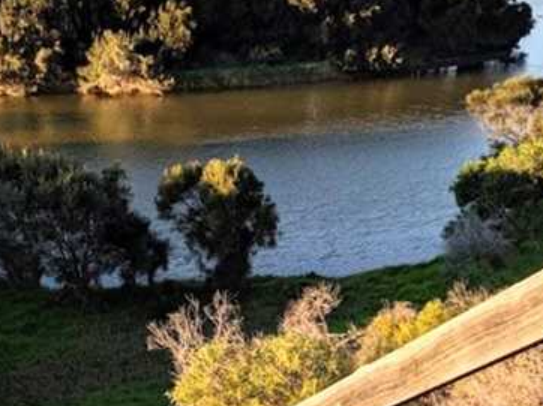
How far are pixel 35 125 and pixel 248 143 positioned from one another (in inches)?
369

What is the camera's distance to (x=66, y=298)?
23.8 meters

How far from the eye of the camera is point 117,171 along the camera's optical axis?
25.0 m

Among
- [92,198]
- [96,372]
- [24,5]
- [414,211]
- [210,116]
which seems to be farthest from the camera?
[24,5]

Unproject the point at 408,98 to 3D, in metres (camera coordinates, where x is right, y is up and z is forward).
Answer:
(5.63, 4.35, 44.75)

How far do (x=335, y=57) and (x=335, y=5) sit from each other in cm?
289

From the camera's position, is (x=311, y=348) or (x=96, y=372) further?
(x=96, y=372)

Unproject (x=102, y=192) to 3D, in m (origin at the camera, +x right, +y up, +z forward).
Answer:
(-3.95, 0.26, 24.11)

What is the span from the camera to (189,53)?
165 ft

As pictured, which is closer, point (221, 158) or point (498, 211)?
point (498, 211)

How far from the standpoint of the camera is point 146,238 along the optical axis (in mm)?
24314

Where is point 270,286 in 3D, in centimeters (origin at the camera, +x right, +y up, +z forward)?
(-3, -194, 2412)

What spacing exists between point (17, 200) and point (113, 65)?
24.0m

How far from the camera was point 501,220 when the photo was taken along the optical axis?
2576cm

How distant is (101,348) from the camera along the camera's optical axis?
815 inches

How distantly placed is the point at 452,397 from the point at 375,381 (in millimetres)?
8471

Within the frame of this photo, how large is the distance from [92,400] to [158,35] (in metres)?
33.6

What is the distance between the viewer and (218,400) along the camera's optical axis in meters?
9.60

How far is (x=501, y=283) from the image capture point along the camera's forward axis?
67.7 ft

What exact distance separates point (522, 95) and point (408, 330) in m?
19.1

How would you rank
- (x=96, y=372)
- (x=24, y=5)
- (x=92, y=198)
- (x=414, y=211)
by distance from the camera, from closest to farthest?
(x=96, y=372) < (x=92, y=198) < (x=414, y=211) < (x=24, y=5)

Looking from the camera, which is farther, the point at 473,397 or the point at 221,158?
the point at 221,158

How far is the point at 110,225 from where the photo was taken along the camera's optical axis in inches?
948
